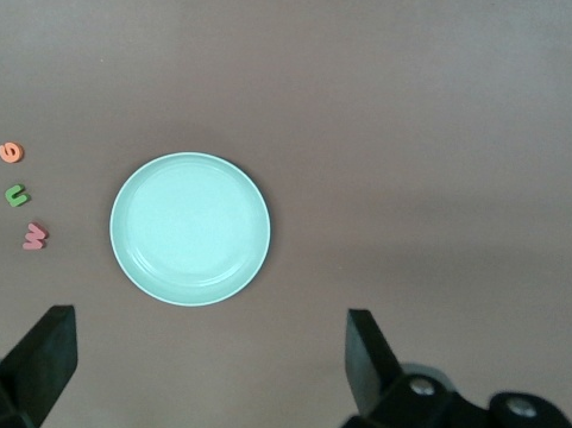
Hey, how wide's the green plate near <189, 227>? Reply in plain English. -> I'd estimate 0.201 metres.
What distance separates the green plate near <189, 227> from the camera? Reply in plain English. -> 0.590 metres or so.
